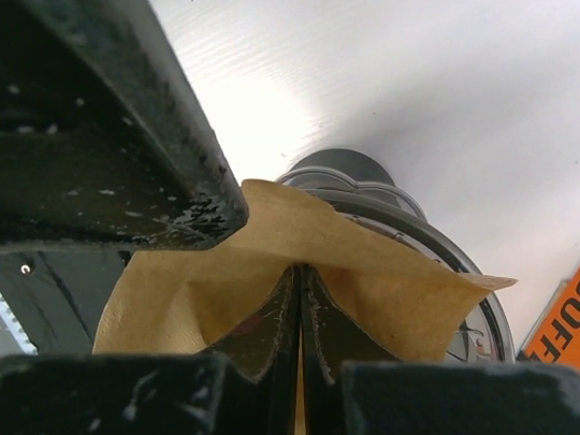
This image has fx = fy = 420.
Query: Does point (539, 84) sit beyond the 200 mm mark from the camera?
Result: yes
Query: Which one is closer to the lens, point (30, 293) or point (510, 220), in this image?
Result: Closer: point (510, 220)
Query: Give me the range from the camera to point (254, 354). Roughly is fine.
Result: Somewhere near 74 mm.
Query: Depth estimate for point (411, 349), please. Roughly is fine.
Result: Somewhere near 94 mm.
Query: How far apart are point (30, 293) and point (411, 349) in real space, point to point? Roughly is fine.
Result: Somewhere around 362 mm.
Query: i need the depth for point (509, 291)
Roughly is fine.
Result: Depth: 309 mm.
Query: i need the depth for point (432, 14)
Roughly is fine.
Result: Its depth is about 271 mm.
